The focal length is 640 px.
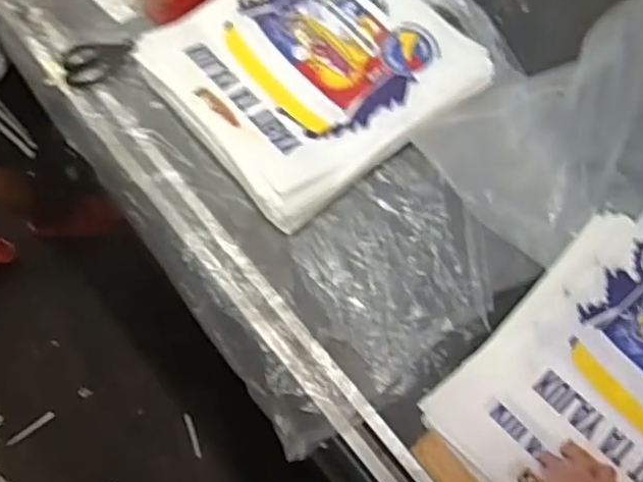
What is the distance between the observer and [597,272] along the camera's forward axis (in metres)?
0.808

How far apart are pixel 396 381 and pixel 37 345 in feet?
4.074

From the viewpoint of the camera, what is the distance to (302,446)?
2.554 ft

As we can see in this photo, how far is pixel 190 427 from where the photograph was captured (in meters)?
1.534

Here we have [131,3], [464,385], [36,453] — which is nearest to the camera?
[464,385]

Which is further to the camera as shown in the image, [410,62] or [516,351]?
[410,62]

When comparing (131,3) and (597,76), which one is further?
(131,3)

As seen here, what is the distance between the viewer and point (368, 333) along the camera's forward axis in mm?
810

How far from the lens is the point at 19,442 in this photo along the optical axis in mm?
1524

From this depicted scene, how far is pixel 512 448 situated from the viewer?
0.710 m

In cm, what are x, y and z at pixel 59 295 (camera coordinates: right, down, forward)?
(-69.9, 15.1, 172.5)

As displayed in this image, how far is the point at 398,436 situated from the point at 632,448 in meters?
0.268

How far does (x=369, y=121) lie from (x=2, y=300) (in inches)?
50.05

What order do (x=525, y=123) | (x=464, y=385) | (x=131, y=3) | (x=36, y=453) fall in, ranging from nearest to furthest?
(x=464, y=385), (x=525, y=123), (x=131, y=3), (x=36, y=453)

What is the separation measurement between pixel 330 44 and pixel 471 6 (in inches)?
8.48

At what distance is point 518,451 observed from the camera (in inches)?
27.82

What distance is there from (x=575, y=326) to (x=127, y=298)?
1.226 meters

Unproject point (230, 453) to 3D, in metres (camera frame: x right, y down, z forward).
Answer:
(-0.218, 0.515, 1.494)

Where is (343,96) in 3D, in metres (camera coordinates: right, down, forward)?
(0.033, -0.203, 0.960)

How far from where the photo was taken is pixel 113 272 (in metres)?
1.706

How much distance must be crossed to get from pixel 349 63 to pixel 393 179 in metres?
0.192

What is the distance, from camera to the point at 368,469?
720 mm

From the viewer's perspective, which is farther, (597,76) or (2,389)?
(2,389)
